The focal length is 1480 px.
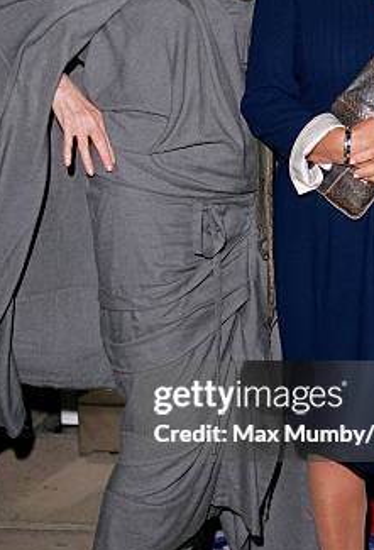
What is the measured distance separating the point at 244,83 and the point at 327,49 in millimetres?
208

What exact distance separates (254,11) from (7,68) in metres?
0.50

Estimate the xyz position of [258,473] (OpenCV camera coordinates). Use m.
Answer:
(0.15, 0.41, 3.09)

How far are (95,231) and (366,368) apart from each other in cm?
60

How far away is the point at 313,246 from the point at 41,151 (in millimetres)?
576

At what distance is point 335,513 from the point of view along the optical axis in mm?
2884

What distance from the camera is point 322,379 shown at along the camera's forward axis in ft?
9.42

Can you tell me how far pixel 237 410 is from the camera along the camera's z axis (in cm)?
295

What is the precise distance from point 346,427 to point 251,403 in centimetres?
22

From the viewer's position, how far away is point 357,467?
287cm

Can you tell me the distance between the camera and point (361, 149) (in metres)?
2.65

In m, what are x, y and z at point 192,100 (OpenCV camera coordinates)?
(0.01, -0.33, 2.79)

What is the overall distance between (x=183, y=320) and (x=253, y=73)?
1.63 feet

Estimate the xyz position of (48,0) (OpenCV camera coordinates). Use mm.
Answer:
(-267, -527, 2835)

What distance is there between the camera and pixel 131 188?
283cm

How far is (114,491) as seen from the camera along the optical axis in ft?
9.49

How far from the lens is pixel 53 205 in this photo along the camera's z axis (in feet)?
10.2

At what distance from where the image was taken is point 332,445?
9.37 feet
